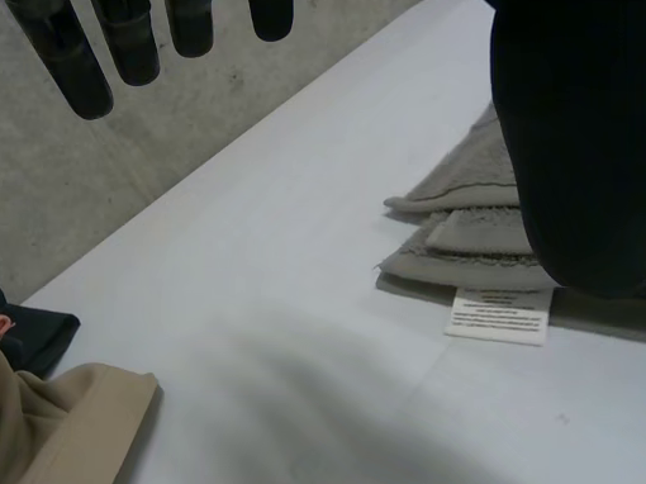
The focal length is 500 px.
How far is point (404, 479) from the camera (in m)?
0.19
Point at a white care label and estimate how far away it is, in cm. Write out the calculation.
Location: (498, 314)
Edges: (451, 309), (548, 319)
Apparent size = sqrt((548 - 451)^2 + (319 - 309)^2) = 98 px
True size ≈ 4.4 cm
Distance from the camera = focal length * true size / apparent size = 500 * 4.4 / 98 = 22.4 cm
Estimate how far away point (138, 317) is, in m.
0.41
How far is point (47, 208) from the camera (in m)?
0.63
